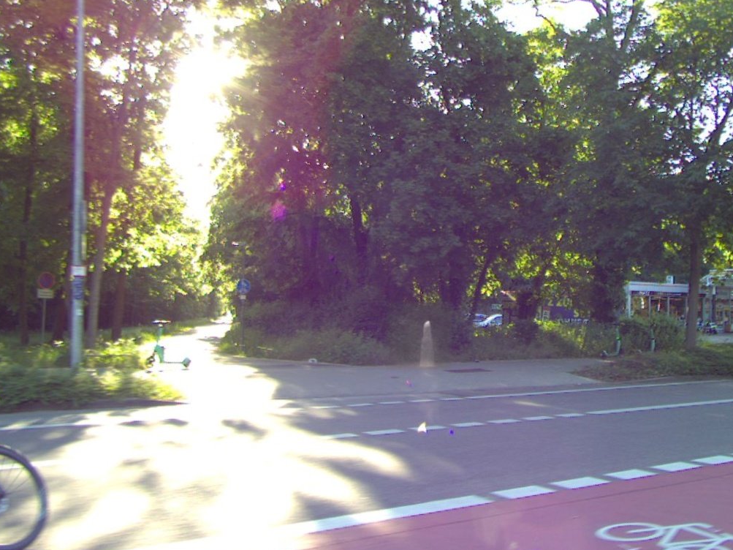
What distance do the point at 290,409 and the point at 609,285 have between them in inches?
805

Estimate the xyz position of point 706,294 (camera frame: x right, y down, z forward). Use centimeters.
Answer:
(3087, 175, 6559)

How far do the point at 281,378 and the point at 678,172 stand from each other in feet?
33.9

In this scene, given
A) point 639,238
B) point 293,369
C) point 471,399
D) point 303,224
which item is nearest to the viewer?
point 471,399

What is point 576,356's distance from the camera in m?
22.4

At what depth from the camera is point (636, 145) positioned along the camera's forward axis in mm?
17418

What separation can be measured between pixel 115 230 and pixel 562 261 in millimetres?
19676

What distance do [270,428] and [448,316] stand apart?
1365cm

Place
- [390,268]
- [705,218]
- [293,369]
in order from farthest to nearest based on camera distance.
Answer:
[390,268]
[705,218]
[293,369]

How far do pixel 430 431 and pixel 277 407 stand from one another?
3.37m

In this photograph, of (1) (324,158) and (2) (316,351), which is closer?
(2) (316,351)

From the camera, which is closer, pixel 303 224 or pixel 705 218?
pixel 705 218

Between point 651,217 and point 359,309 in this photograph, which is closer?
point 651,217

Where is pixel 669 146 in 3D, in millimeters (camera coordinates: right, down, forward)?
(7481, -3037, 17979)

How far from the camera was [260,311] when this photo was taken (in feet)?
137

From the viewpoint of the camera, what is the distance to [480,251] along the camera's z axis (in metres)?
26.7

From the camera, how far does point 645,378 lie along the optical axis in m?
16.8

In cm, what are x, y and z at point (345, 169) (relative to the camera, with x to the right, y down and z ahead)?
(-73, -351, 2524)

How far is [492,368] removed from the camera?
18177 millimetres

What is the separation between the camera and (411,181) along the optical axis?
845 inches

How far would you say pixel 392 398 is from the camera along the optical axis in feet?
40.6

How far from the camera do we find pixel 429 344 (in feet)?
70.9

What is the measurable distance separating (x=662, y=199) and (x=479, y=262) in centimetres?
1089
